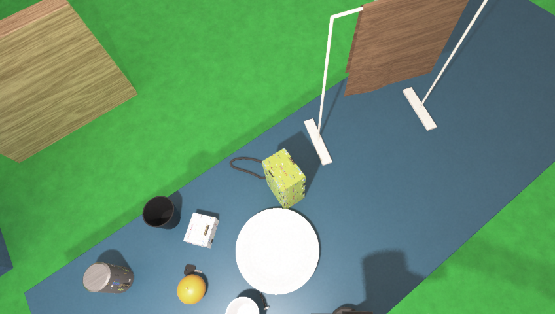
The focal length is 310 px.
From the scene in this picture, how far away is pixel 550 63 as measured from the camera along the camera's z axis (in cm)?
104.5

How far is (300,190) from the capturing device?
816 mm

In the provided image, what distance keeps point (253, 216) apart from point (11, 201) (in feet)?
6.287

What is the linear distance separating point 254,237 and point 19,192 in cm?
190.4

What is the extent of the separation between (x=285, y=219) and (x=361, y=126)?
382 millimetres

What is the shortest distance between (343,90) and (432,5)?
466 millimetres

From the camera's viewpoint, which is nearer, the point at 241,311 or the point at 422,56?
the point at 422,56

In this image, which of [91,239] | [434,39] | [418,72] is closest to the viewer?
[434,39]

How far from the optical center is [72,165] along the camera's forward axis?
6.630 ft

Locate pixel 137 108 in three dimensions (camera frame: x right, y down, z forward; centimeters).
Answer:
(-97.6, -33.4, 217.7)

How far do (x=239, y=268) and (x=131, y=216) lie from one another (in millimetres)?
1293

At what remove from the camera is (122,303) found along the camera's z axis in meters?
0.813

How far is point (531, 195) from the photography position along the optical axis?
175.8 centimetres

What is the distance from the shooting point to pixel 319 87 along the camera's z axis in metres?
2.157

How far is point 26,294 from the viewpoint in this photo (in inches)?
32.95

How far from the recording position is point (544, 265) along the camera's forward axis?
63.20 inches

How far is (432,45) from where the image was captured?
70.1 centimetres

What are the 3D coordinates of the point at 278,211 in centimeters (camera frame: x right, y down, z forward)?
(0.3, 15.2, 86.9)

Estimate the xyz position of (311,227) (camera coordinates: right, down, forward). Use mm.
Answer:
(91, 191, 842)

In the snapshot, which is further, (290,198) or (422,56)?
(290,198)

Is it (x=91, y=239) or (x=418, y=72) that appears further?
(x=91, y=239)

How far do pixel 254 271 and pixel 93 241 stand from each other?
1419 millimetres

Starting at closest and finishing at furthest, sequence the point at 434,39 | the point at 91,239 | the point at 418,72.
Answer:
the point at 434,39 < the point at 418,72 < the point at 91,239
